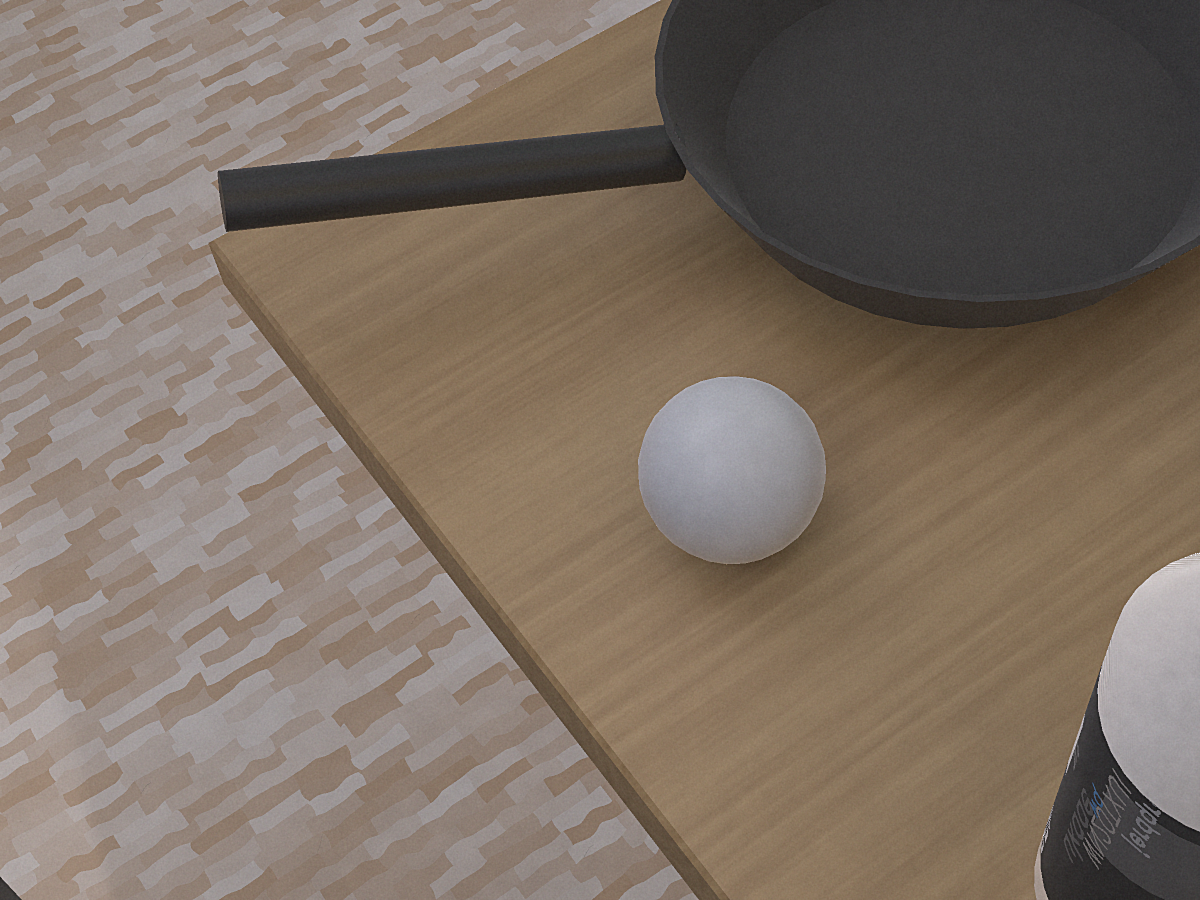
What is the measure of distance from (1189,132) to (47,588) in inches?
43.38

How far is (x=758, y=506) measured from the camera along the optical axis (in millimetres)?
567

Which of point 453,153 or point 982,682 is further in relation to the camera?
point 453,153

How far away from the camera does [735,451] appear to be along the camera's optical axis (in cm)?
56.5

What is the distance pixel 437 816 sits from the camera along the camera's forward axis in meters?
1.372

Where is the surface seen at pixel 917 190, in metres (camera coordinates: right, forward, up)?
(0.125, 0.697, 0.102)

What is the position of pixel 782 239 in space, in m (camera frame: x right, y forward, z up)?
(0.071, 0.688, 0.082)

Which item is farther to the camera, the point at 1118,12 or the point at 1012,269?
the point at 1118,12

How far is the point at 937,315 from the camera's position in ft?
2.111

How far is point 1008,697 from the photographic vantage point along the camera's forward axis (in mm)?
576

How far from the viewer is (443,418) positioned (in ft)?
2.150

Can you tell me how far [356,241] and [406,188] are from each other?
0.072 metres

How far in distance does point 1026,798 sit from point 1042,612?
0.221 ft

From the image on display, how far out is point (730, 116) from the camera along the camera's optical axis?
0.727m

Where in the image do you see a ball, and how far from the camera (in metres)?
(731,470), 0.564 metres

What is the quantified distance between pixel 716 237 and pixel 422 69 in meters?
1.214

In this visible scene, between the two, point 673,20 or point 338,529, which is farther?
point 338,529

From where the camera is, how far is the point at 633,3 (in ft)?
6.172
